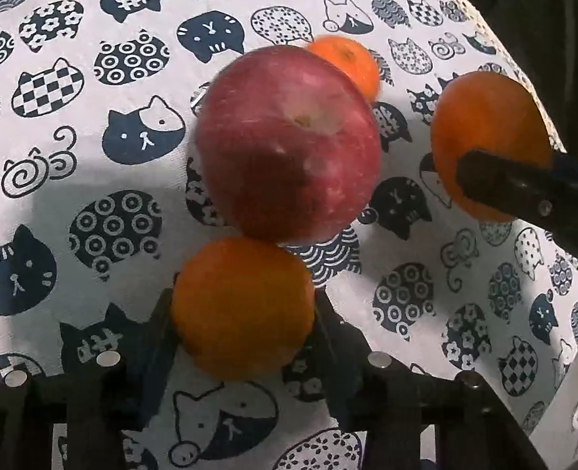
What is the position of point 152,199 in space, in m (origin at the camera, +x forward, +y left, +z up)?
(0.129, 0.058, 0.015)

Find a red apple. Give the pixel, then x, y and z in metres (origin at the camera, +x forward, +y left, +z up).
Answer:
(288,143), at (0.093, 0.000, 0.027)

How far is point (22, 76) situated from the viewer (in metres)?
0.110

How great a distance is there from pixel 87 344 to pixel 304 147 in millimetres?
108

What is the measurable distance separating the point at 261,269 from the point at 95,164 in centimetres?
9.1

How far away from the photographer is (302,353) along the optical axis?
13.2 cm

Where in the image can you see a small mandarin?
(344,63)

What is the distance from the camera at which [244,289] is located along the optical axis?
91 millimetres

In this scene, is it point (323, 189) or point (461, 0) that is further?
point (461, 0)

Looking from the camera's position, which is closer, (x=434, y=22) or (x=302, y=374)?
(x=302, y=374)

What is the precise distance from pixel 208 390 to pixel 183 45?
0.171 metres

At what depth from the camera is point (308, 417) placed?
0.123 m

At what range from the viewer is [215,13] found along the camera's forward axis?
156mm

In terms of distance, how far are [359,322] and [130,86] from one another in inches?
6.23

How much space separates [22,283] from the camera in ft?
0.322

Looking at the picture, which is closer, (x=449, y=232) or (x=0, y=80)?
(x=0, y=80)

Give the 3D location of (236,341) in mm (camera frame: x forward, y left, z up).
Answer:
(89, 14, -31)

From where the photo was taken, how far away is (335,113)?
0.097 metres

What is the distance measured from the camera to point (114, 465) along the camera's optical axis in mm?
44
